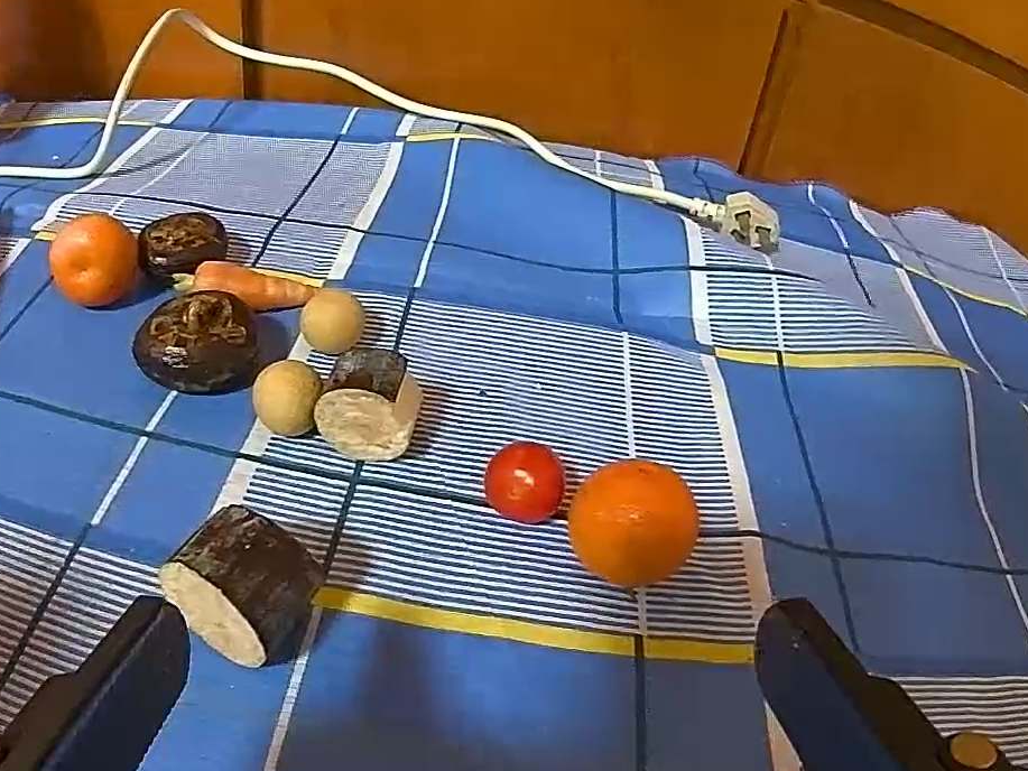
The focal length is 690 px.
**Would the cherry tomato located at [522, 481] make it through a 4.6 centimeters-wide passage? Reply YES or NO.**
YES

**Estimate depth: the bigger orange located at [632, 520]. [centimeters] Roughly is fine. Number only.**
19

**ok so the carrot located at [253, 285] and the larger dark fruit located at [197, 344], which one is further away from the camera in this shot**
carrot

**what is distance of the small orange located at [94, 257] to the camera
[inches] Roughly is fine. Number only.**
10

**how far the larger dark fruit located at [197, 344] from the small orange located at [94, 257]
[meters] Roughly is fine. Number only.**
0.08

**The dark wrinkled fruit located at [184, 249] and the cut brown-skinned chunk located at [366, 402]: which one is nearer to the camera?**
cut brown-skinned chunk

